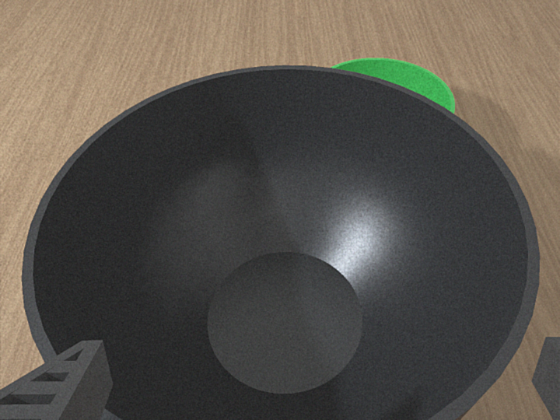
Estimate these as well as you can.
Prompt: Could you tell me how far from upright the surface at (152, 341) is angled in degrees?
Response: 44°

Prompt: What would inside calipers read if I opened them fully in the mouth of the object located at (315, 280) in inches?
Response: 6.7 in

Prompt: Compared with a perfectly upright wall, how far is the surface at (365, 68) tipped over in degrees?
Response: 1°

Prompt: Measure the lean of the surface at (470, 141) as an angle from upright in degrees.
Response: 2°

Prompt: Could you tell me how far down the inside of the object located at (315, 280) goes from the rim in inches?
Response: 3.4 in

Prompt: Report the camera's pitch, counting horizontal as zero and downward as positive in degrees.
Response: 49°

